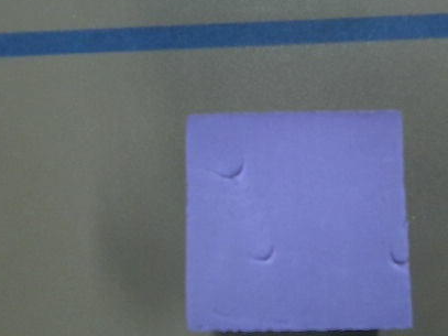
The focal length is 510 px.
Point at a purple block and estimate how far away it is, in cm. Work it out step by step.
Location: (297, 219)
Edge pixels: (186, 223), (406, 219)
Apparent size = √((406 - 186)² + (223 - 219)²) = 220 px
Actual size ≈ 6.1 cm
Depth = focal length · actual size / apparent size = 510 · 6.1 / 220 = 14.1 cm
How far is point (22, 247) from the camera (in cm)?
20.3
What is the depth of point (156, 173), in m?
0.204
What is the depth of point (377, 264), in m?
0.139
